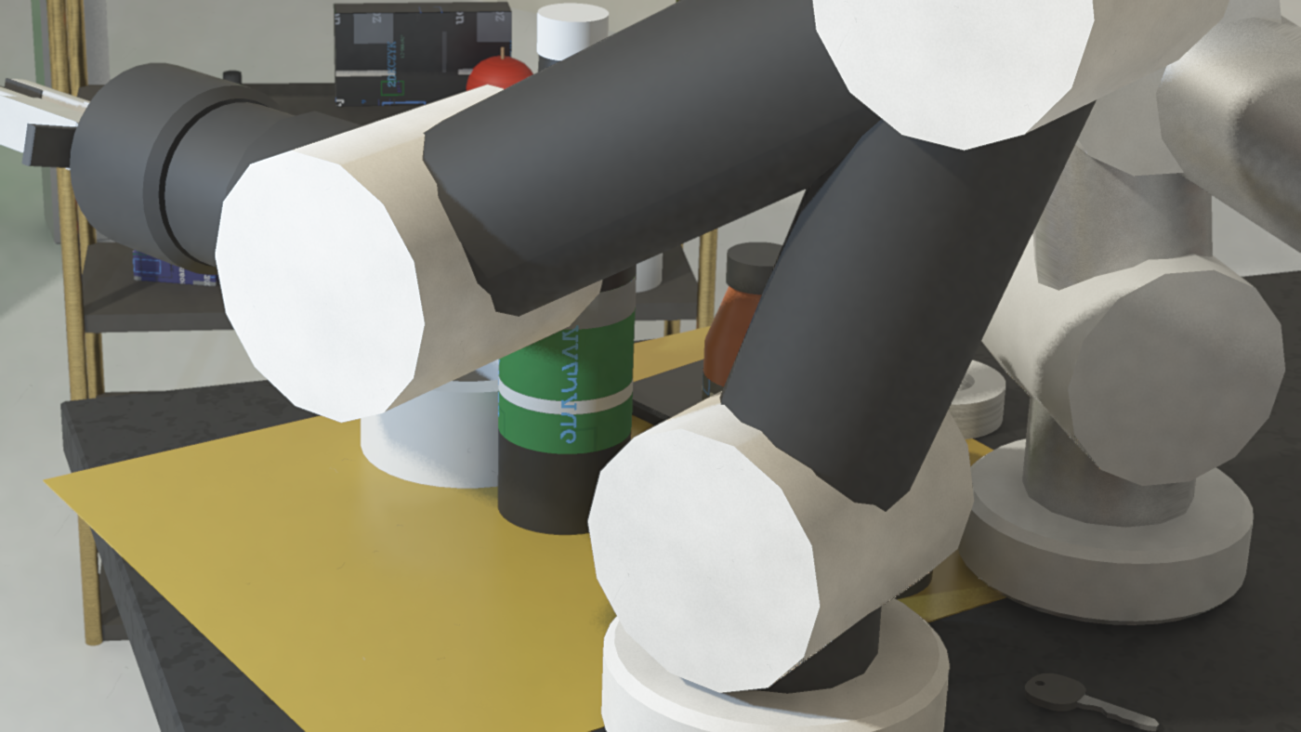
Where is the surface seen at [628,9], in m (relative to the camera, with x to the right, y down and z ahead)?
(-0.038, -0.617, 4.460)

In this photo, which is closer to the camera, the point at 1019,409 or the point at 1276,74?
the point at 1276,74

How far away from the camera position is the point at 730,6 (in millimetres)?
859

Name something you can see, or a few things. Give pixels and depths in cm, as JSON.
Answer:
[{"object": "key", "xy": [1074, 697], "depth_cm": 102.4}]

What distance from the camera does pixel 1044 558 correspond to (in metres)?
1.082

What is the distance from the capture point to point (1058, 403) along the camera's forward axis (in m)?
1.058

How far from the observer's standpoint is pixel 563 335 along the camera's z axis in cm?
111.0

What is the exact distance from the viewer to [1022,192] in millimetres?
852

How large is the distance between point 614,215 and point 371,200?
8.6 cm

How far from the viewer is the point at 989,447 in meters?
1.252

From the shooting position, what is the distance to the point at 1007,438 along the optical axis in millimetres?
1261

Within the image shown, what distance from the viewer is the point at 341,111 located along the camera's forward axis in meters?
2.379

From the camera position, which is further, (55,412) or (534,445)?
(55,412)

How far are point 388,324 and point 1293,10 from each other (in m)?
3.025

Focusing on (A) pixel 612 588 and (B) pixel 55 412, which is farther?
(B) pixel 55 412

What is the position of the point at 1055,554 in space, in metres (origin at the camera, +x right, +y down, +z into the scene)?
(0.169, 0.079, 1.078)

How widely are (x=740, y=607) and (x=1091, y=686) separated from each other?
0.625ft

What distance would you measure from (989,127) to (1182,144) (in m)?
0.224
